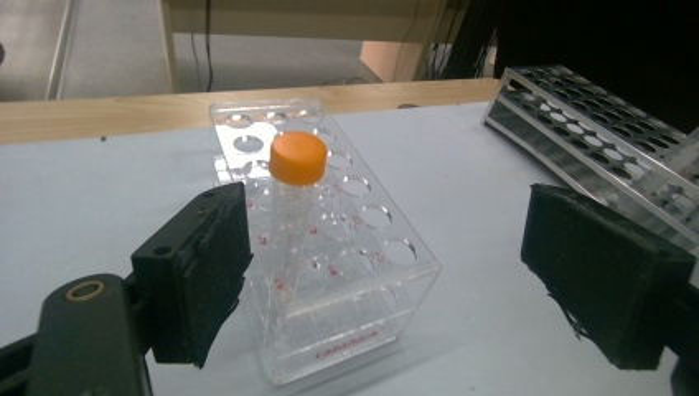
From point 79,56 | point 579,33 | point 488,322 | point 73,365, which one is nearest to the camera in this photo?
point 73,365

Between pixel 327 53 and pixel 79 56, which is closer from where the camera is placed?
pixel 79 56

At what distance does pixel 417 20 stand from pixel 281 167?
1721 mm

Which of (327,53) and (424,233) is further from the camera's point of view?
(327,53)

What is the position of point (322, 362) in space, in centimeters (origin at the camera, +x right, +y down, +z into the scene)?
(-1.3, 8.6, 18.6)

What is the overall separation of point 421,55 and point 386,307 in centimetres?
179.4

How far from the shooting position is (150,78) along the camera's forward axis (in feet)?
5.493

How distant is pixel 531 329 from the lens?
0.777 ft

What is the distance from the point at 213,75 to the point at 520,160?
174.0 cm

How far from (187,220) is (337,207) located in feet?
0.375

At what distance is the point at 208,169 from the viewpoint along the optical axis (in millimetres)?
291

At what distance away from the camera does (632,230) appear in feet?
0.236

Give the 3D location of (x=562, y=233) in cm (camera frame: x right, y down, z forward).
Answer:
(5.3, 0.9, 8.7)

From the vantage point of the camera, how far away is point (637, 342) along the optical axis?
2.74 inches

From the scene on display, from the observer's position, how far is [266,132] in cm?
21.9

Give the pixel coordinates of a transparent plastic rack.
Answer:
(363, 289)

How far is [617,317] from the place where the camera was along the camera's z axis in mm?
72

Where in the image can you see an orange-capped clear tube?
(290,205)

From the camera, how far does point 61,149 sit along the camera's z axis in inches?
10.80
